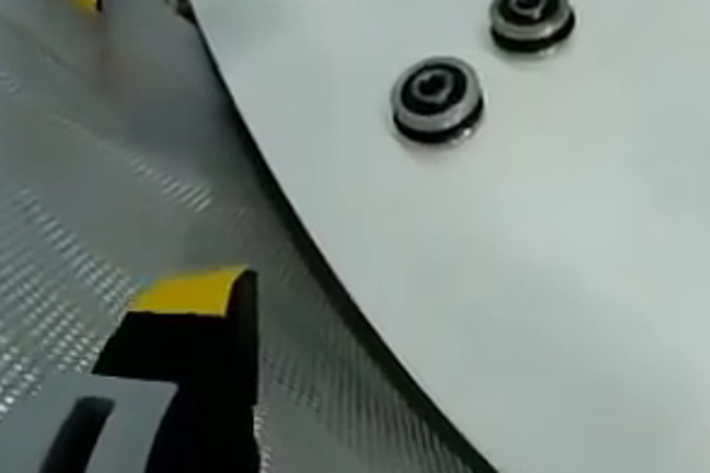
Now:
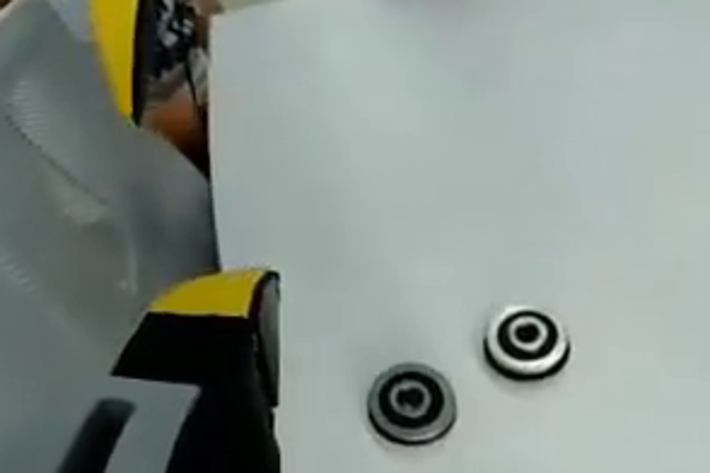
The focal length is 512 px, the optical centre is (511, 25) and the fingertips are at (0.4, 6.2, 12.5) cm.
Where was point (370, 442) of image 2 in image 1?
[403, 153]
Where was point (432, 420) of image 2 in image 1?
[456, 103]
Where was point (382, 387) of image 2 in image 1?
[404, 83]
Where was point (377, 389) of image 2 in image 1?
[399, 87]
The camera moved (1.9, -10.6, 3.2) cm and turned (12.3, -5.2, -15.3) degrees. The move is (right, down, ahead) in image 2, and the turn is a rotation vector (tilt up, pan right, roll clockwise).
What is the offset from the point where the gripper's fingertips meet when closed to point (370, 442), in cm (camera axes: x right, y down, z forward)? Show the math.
In image 1: (403, 153)
Lens distortion: too large to triangulate
Depth by eye ~ 17.9 cm
Right of the camera ~ -6.8 cm
Down from the camera ~ 20.2 cm
Offset = (right, down, depth) - fingertips = (-6.8, 20.2, 17.9) - (0.4, 6.2, 12.5) = (-7.2, 14.0, 5.4) cm
Would closing now pinch that exact spot? no
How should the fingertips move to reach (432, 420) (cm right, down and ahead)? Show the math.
In image 1: (456, 103)
Lens distortion: too large to triangulate
Depth by eye ~ 18.1 cm
Right of the camera ~ -3.6 cm
Down from the camera ~ 18.1 cm
Offset = (right, down, depth) - fingertips = (-3.6, 18.1, 18.1) - (0.4, 6.2, 12.5) = (-4.0, 11.9, 5.6) cm
Would closing now pinch that exact spot? no
